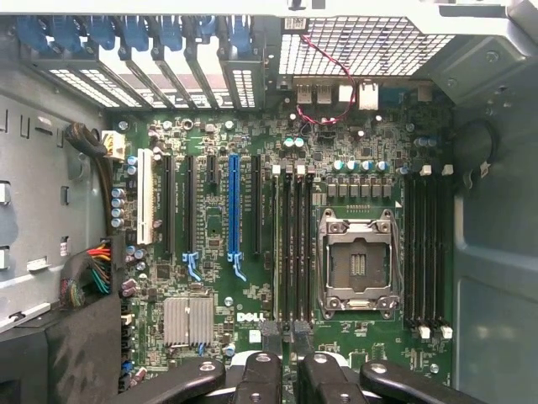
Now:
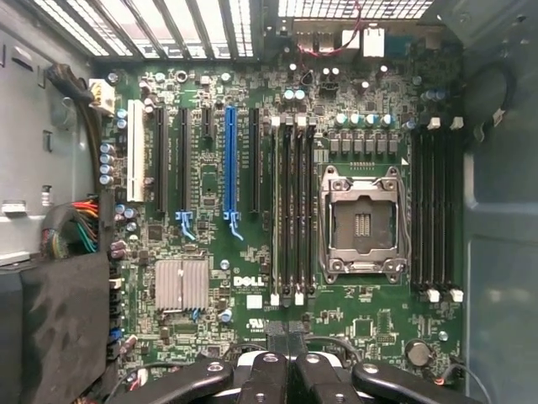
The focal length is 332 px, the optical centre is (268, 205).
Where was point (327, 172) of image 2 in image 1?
[325, 214]
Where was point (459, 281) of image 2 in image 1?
[449, 317]
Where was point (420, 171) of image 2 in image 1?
[413, 213]
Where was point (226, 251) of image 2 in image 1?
[230, 289]
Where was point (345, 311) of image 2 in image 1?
[341, 345]
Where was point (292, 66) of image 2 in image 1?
[292, 116]
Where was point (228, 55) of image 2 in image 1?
[231, 104]
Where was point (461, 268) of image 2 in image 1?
[451, 304]
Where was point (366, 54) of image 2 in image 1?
[361, 107]
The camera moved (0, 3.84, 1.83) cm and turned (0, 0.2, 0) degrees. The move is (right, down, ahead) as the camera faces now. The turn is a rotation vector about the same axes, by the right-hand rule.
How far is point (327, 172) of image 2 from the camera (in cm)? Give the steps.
Match in image 1: (325, 214)
Lens distortion: small
Corrected for the turn = (325, 214) rotated by (0, -0.2, 0) degrees = (324, 214)
Parallax in y = 214 − 172 = 42 px
Pixels from centre = 214 − 205 = 9 px
Depth = (focal length × move down − pixels from centre × move ahead) ÷ parallax = (332 × 3.84 − 9 × 1.83) ÷ 42 = (1274.88 − 16.47) ÷ 42 = 1258.41 ÷ 42 = 30.0 cm
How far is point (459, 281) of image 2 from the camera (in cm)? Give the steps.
Match in image 1: (449, 317)
Lens distortion: small
Corrected for the turn = (449, 317) rotated by (0, -0.2, 0) degrees = (447, 317)
Parallax in y = 317 − 281 = 36 px
Pixels from centre = 317 − 205 = 112 px
Depth = (focal length × move down − pixels from centre × move ahead) ÷ parallax = (332 × 3.84 − 112 × 1.83) ÷ 36 = (1274.88 − 204.96) ÷ 36 = 1069.92 ÷ 36 = 29.7 cm
